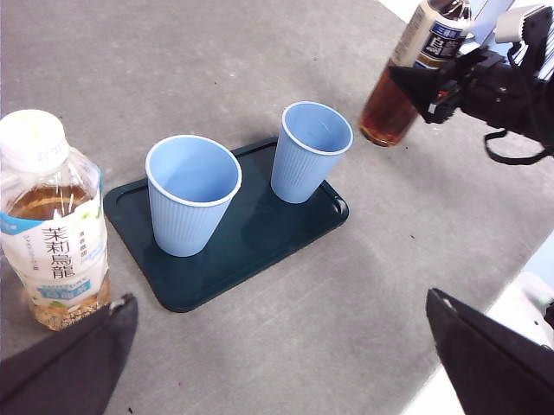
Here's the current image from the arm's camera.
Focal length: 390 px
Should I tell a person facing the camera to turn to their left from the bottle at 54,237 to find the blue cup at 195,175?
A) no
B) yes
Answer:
B
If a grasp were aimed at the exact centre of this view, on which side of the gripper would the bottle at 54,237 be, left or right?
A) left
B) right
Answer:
A
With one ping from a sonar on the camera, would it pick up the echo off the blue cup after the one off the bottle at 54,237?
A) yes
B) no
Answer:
A
